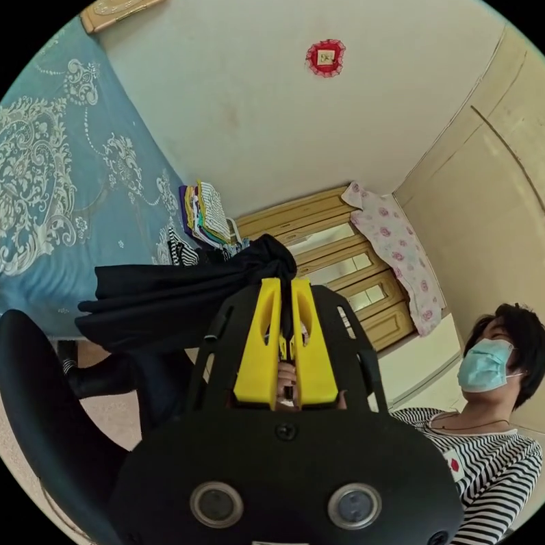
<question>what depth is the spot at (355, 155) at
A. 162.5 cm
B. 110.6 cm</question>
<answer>A.</answer>
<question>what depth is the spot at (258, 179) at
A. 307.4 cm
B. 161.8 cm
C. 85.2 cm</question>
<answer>B.</answer>
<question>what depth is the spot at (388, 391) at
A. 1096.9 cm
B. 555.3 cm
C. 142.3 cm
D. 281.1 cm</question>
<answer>C.</answer>
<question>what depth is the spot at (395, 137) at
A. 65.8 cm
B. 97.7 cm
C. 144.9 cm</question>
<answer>C.</answer>
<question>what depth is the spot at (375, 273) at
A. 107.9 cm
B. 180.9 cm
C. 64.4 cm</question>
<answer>B.</answer>
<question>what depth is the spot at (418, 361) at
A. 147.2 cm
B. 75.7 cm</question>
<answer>A.</answer>
